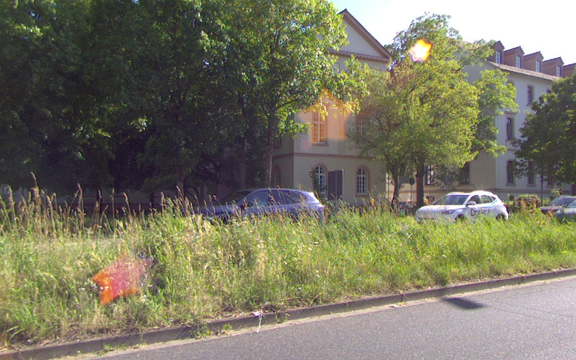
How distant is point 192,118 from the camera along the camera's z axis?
76.0 ft

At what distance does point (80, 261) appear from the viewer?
5.00m

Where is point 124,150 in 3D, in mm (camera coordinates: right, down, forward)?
(-14378, -2506, 39124)

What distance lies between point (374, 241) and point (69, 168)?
74.1 ft

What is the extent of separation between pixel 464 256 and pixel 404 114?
26.9 m

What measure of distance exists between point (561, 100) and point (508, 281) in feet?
115

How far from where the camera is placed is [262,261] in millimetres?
5858

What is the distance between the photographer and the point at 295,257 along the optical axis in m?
6.22

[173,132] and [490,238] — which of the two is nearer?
[490,238]

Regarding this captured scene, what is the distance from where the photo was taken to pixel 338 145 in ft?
121

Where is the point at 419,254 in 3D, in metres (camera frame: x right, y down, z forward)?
(2.17, 1.19, 7.83)

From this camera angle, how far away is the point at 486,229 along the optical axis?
10.1 m

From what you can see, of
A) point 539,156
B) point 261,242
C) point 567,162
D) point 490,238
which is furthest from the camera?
point 567,162

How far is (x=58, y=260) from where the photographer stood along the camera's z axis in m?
4.66

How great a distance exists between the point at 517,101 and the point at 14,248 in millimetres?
52548

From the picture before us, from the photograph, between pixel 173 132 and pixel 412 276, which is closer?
pixel 412 276

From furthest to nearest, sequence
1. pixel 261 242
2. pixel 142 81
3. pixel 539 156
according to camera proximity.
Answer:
pixel 539 156, pixel 142 81, pixel 261 242

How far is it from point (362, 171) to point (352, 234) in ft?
99.2

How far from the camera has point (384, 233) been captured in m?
8.53

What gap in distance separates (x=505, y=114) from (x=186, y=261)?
162 ft

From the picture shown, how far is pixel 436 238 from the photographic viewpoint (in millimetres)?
8516

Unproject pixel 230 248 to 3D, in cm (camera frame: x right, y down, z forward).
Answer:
(-83, 93, 645)

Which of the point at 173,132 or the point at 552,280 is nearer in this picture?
the point at 552,280
